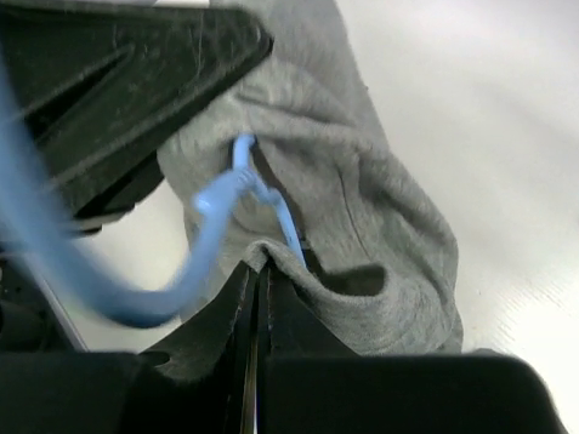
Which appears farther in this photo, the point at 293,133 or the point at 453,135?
the point at 453,135

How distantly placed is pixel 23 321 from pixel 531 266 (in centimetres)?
42.8

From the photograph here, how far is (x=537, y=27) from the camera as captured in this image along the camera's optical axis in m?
0.451

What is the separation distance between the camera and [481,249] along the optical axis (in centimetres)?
38.6

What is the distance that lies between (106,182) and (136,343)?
1.090 feet

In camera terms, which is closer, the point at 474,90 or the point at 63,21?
the point at 63,21

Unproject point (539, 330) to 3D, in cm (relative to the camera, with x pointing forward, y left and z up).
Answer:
(35.4, -18.3, -8.3)

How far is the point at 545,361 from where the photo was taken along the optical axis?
346mm

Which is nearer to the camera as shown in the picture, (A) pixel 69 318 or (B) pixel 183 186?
(B) pixel 183 186

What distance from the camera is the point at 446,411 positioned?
32mm

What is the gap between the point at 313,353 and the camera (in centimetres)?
7.8

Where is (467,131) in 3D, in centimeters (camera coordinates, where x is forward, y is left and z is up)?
(42.7, -15.8, 7.6)

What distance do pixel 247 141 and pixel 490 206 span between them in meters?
0.319

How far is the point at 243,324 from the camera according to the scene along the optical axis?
0.095 metres

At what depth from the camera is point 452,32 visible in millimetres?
471

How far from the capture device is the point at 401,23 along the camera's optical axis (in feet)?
1.607

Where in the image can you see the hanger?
(202,205)

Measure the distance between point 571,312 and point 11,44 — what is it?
1.244ft
